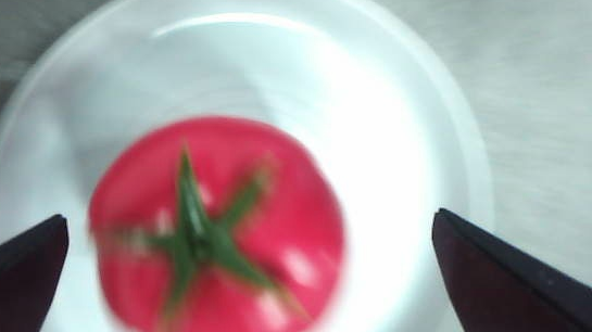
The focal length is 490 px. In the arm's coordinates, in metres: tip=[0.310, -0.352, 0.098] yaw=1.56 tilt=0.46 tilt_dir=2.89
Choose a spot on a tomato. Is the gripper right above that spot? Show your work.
Tomato: pixel (223, 235)
Where the gripper would land: (249, 217)
Gap right in the picture ≈ -0.008 m
Gap up in the picture ≈ -0.004 m
Picture right, in the arm's axes = (cos(yaw), sin(yaw)) = (cos(1.56), sin(1.56)) = (0.011, 1.000)
Picture up, in the arm's axes = (-sin(yaw), cos(yaw)) = (-1.000, 0.011)
Move = gap right · picture right + gap up · picture up = -0.008 · (0.011, 1.000) + (-0.004) · (-1.000, 0.011) = (0.004, -0.008) m
New position = tip + move = (0.310, -0.352) + (0.004, -0.008) = (0.314, -0.360) m
Length of the move = √(0.004² + (-0.008)²) = 0.009 m
Lined up (within 0.02 m)? 0.009 < 0.02, so yes
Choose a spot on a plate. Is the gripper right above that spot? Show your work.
Plate: pixel (386, 84)
Where the gripper would land: (249, 217)
Gap right in the picture ≈ 0.061 m
Gap up in the picture ≈ 0.045 m
Picture right, in the arm's axes = (cos(yaw), sin(yaw)) = (cos(1.56), sin(1.56)) = (0.011, 1.000)
Picture up, in the arm's axes = (-sin(yaw), cos(yaw)) = (-1.000, 0.011)
Move = gap right · picture right + gap up · picture up = 0.061 · (0.011, 1.000) + 0.045 · (-1.000, 0.011) = (-0.044, 0.061) m
New position = tip + move = (0.310, -0.352) + (-0.044, 0.061) = (0.266, -0.291) m
Length of the move = √((-0.044)² + 0.061²) = 0.075 m
Lined up (within 0.02 m)? 0.075 ≥ 0.02, so no
